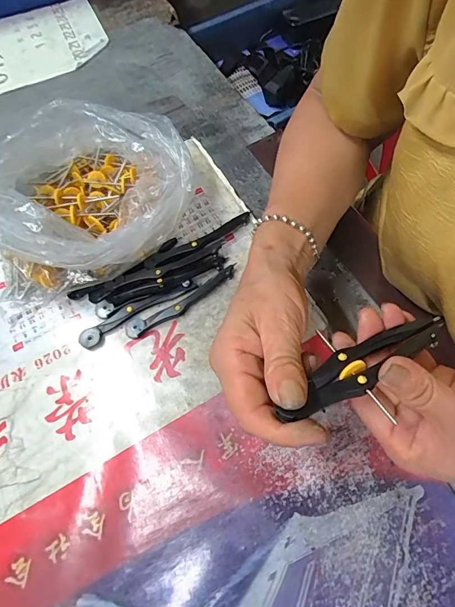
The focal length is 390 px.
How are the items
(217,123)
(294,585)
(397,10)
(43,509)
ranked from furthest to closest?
(217,123) > (43,509) > (294,585) > (397,10)

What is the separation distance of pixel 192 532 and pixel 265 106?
66.6 centimetres

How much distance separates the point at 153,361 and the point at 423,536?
0.810 feet

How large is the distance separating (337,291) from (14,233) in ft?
0.918

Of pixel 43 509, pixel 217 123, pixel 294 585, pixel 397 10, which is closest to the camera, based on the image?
pixel 397 10

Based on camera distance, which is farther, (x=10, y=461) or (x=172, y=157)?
(x=172, y=157)

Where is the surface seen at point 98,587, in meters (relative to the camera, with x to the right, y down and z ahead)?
(-0.085, 0.194, 0.299)

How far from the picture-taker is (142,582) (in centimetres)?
29.6

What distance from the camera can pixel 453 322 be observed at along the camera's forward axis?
0.263 metres

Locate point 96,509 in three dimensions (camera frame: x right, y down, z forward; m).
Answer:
(-0.094, 0.151, 0.319)

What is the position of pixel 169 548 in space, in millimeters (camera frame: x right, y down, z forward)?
(-38, 173, 301)

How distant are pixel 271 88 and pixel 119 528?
66.7 cm

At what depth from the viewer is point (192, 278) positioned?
1.237 ft

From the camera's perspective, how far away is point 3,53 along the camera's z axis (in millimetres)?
554

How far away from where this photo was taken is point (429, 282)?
0.259 metres

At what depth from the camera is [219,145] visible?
0.448m

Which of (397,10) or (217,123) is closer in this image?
(397,10)

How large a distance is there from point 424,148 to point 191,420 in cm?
26.4

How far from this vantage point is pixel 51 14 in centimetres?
58.1

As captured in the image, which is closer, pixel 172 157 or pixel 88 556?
pixel 88 556

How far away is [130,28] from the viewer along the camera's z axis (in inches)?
21.81

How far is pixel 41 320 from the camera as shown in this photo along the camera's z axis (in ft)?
1.275

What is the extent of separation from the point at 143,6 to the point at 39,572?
0.696m
